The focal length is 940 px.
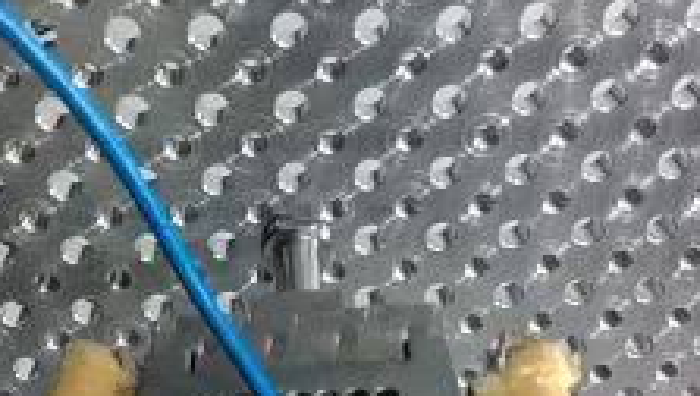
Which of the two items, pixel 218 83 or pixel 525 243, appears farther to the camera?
pixel 525 243

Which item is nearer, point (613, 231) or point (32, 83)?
point (32, 83)

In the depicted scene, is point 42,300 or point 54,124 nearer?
point 54,124

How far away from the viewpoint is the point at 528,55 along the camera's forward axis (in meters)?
0.236

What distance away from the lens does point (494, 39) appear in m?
0.233

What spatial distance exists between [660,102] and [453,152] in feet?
0.173

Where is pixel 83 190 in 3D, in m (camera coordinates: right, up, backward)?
(-0.070, 0.002, -0.244)

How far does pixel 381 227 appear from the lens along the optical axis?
25.6 cm

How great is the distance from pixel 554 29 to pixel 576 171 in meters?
0.040

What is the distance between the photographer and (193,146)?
24.1 cm

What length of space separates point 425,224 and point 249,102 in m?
0.059

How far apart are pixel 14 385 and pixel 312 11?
142mm

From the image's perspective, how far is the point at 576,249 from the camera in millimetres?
264

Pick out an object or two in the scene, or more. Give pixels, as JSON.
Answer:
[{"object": "blue cable", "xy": [58, 73]}]

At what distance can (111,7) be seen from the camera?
0.222m

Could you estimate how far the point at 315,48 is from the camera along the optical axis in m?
0.231

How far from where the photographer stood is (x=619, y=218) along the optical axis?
0.853 feet

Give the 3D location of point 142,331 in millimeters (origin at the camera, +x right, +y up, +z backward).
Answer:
(-59, -38, -266)
